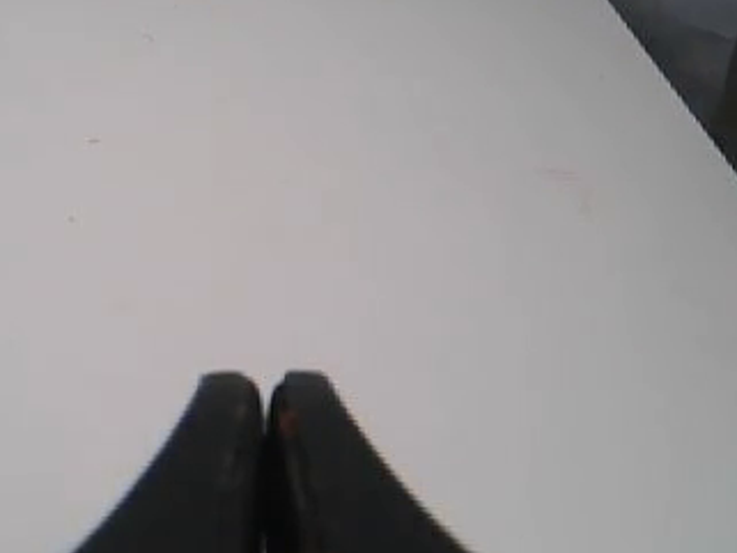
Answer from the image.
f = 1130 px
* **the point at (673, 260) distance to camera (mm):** 443
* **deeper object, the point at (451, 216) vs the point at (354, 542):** point at (451, 216)
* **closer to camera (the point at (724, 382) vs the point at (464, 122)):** point at (724, 382)
